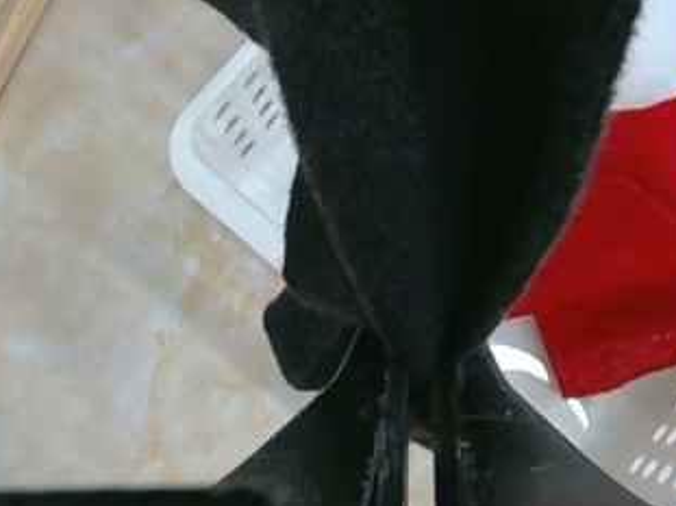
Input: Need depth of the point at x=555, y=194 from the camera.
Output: Its depth is about 0.096 metres.
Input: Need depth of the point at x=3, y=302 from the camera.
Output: Its depth is about 0.393 metres.
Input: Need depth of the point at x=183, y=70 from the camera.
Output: Its depth is about 0.403 metres.
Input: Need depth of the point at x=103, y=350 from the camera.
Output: Its depth is about 0.388 metres.
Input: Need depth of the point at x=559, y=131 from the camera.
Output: Its depth is about 0.091 metres.
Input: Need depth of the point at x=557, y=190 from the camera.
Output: Its depth is about 0.095 metres.
